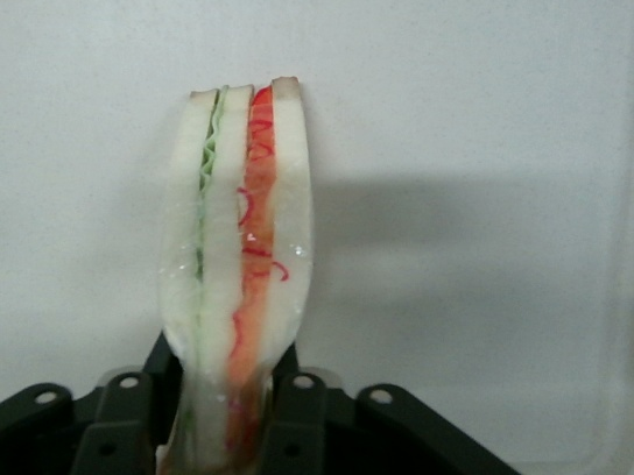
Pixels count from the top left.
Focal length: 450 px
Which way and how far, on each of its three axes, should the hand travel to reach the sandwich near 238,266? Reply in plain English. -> 4 mm right, 38 mm up and 26 mm back, gripper frame.
